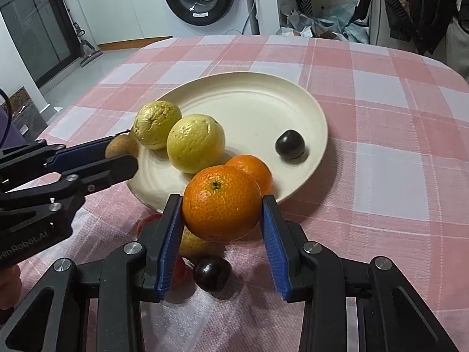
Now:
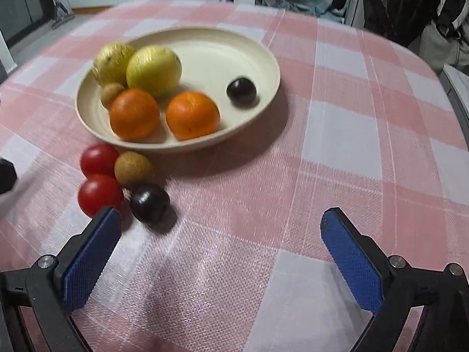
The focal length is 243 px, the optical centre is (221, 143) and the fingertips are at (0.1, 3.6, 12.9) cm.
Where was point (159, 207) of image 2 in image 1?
[222, 276]
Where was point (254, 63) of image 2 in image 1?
[298, 109]
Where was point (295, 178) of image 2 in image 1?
[348, 232]
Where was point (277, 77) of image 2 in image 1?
[323, 124]
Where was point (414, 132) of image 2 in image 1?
[456, 160]
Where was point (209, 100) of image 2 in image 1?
[260, 163]
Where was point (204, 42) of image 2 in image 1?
[243, 89]
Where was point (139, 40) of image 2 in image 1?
[177, 90]
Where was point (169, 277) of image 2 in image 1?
[234, 338]
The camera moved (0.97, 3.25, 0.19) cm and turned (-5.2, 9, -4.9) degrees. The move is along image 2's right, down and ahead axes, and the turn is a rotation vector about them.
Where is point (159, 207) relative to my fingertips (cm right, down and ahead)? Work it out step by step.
Same point in image 1: (222, 276)
Lens distortion: too large to triangulate
Depth by eye ≈ 13.9 cm
Right of the camera ≈ -3.7 cm
Down from the camera ≈ 3.8 cm
From the fingertips = (right, down, depth) - fingertips = (-3.7, 3.8, 13.9) - (0.1, 3.6, 12.9) = (-3.8, 0.2, 1.0) cm
Would closing now pinch that exact spot? maybe
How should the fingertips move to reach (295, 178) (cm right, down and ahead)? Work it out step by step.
Same point in image 1: (348, 232)
Lens distortion: too large to triangulate
Depth by eye ≈ 16.9 cm
Right of the camera ≈ 5.3 cm
Down from the camera ≈ 2.5 cm
From the fingertips = (right, down, depth) - fingertips = (5.3, 2.5, 16.9) - (0.1, 3.6, 12.9) = (5.2, -1.1, 4.0) cm
Would closing now pinch that exact spot? no
